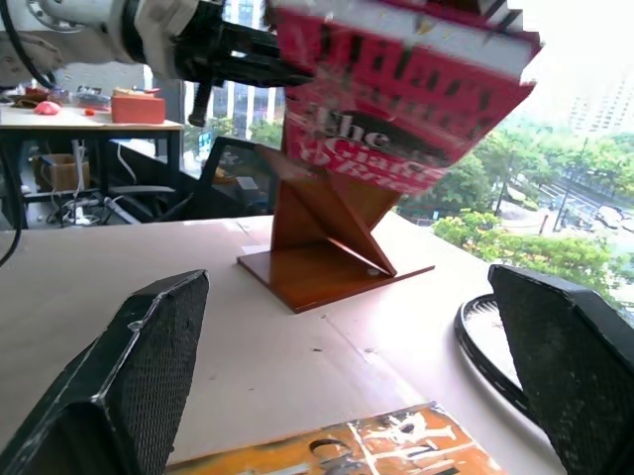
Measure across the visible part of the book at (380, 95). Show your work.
Real size ≈ 17.1 cm
Edge pixels: (290, 87), (515, 107)
Apparent size = sqrt((515 - 290)^2 + (107 - 87)^2) = 226 px
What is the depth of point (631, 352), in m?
0.060
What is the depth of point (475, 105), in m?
0.264
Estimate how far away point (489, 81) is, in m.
0.241
